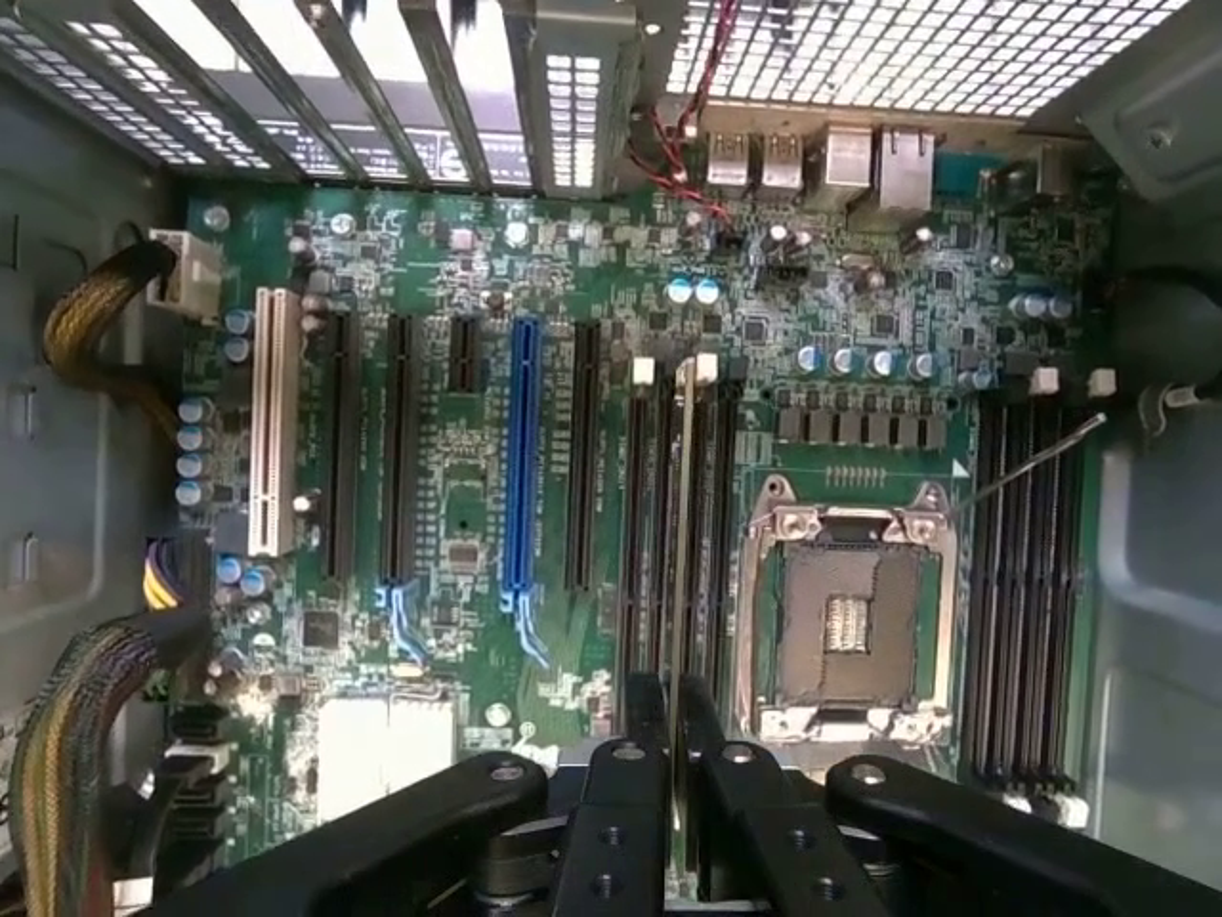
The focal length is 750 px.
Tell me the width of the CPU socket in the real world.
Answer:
Best guess: 7.6 cm.
